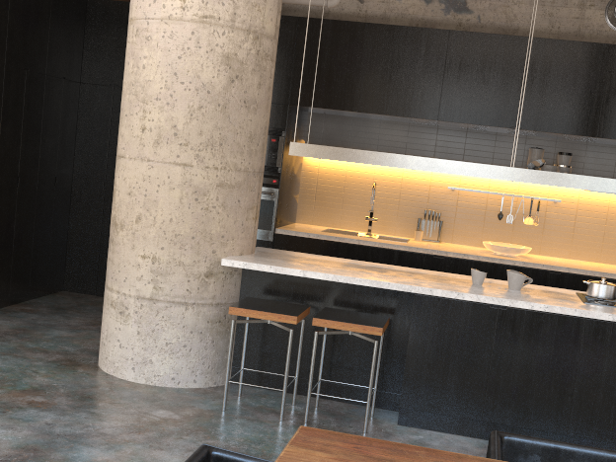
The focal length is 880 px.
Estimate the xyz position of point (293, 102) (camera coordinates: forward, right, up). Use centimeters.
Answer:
(860, -14, 126)

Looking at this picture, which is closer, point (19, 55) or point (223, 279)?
point (223, 279)

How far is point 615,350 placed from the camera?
5.52m

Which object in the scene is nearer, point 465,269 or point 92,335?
point 92,335

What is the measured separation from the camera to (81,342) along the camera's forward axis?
7.09 meters

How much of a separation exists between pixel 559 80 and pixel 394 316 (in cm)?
329

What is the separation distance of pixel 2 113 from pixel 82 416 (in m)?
3.44

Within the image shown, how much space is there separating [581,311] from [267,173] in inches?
156

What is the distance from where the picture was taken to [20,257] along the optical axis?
823 cm

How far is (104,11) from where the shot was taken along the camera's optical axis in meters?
8.91

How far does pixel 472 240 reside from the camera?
30.7ft

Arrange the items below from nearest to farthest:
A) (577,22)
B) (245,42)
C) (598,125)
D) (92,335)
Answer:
(245,42), (92,335), (598,125), (577,22)

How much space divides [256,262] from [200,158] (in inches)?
31.4

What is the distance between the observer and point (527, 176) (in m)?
5.77

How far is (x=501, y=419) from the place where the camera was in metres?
5.68

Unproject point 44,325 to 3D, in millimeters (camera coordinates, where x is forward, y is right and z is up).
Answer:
(7532, -2276, -816)

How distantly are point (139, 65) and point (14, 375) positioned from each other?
7.50 feet

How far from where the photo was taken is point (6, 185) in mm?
7828

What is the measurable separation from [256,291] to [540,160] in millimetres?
3958

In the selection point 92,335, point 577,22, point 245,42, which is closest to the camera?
point 245,42

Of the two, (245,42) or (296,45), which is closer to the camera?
(245,42)

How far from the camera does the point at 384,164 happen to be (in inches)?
234

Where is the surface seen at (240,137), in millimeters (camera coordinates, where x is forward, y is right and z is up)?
(6081, -468, 644)
